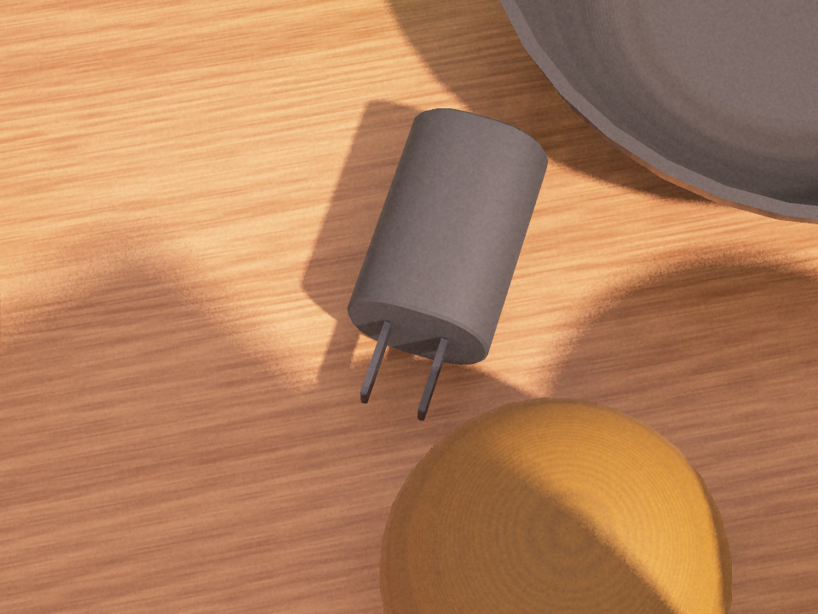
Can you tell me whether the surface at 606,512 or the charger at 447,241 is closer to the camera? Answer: The surface at 606,512.
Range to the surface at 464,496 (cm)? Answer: 27.7 centimeters.
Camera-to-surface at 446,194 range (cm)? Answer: 33.5 centimeters.
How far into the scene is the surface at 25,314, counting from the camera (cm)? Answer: 35.4 centimeters.
